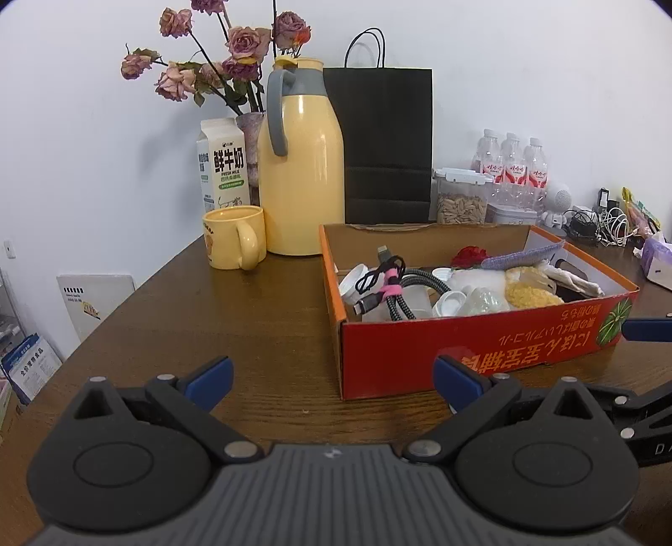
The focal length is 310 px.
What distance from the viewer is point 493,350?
0.211 m

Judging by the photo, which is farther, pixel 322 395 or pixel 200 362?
pixel 200 362

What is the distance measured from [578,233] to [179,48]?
3.621ft

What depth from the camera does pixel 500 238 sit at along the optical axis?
42.1cm

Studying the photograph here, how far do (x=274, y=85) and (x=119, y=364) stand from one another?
0.379m

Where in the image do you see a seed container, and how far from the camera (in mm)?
(462, 202), 558 mm

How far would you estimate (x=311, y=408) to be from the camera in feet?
0.712

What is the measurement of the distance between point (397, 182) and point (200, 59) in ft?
1.821

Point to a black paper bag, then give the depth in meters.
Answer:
(384, 147), 0.548 meters

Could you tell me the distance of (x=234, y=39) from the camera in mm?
376

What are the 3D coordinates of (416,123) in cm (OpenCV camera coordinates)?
(15.3, -29.2, 51.8)

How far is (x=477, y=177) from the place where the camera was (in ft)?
1.713

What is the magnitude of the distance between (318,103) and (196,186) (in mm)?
428

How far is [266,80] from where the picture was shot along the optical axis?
568 mm

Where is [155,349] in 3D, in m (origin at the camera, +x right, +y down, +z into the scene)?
(-0.181, 0.070, 0.276)

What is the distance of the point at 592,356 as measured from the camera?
23.5cm

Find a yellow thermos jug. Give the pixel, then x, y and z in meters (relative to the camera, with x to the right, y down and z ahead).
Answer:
(300,177), at (-0.048, -0.151, 0.439)

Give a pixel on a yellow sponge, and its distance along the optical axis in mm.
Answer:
[531, 294], 255 mm

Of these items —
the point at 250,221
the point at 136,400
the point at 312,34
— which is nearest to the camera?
the point at 136,400

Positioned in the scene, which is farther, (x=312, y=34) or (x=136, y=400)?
(x=312, y=34)

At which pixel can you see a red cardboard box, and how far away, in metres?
[471,351], 0.208 metres

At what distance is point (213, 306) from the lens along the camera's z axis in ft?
1.163
